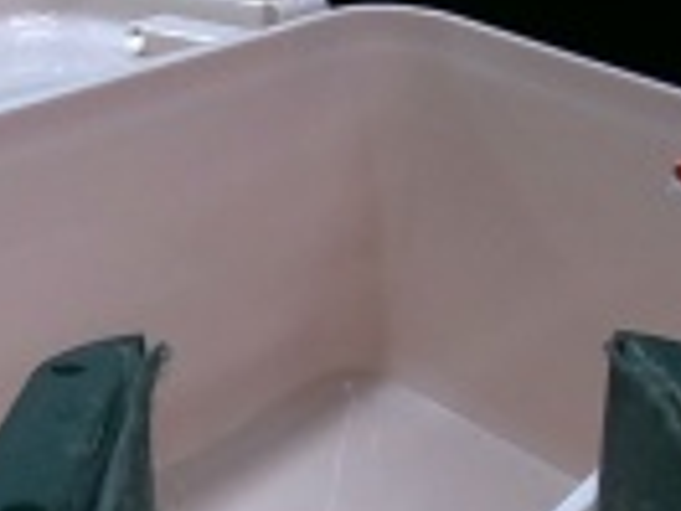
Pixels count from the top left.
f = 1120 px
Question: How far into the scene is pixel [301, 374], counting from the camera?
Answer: 0.376 metres

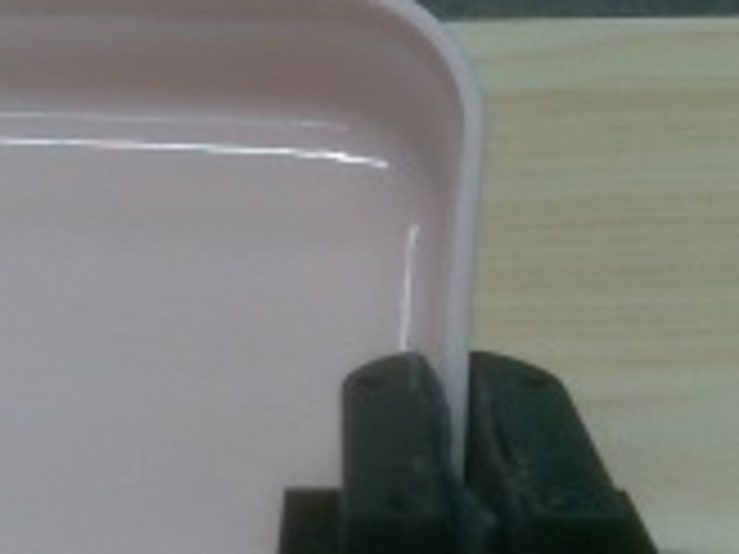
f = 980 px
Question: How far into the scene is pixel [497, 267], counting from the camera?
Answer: 0.238 metres

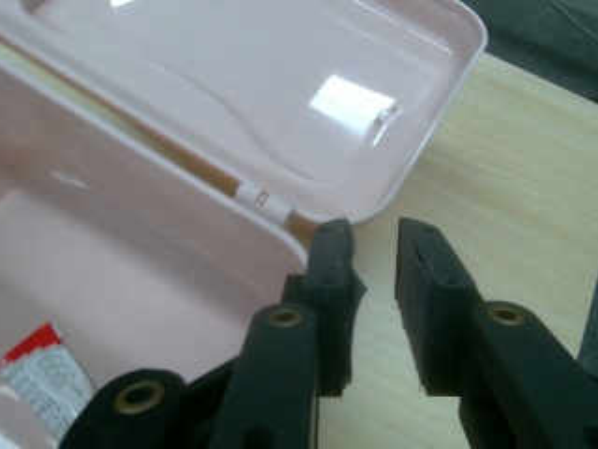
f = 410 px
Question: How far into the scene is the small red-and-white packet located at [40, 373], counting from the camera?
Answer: 0.235 metres

